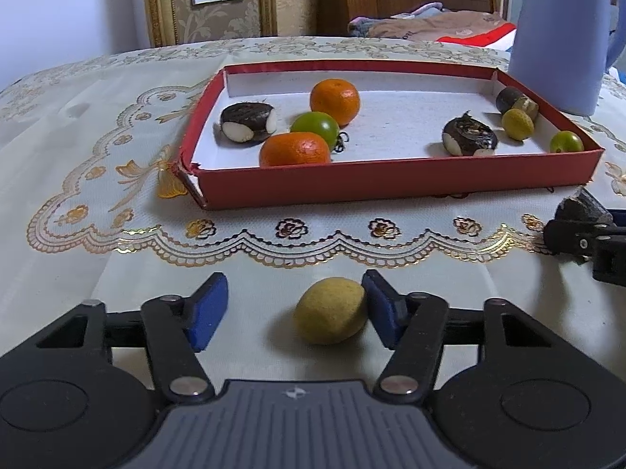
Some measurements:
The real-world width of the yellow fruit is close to 2.9 cm.
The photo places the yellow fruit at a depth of 12.6 cm.
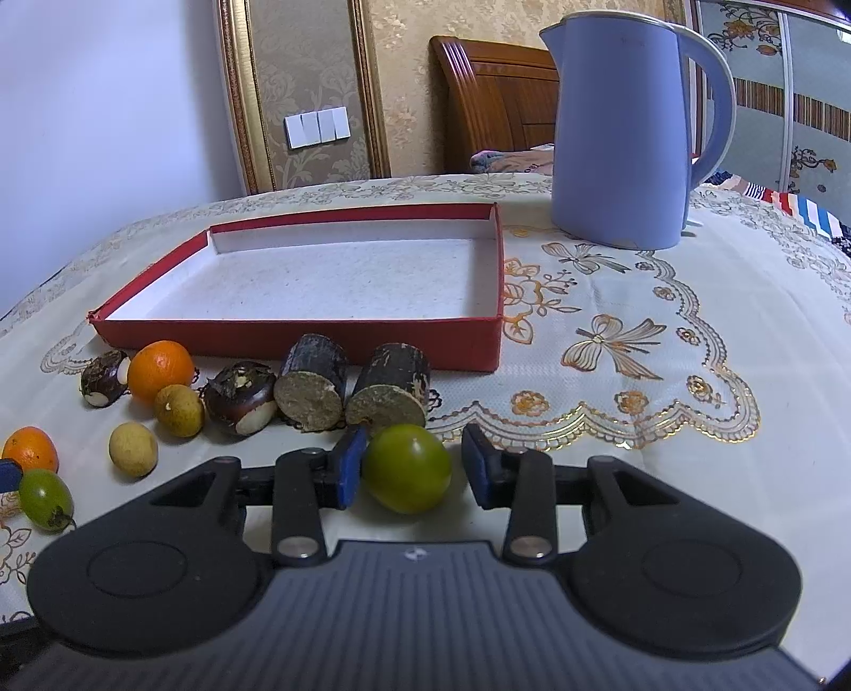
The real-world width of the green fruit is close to 2.9 cm.
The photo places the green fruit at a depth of 11.8 cm.
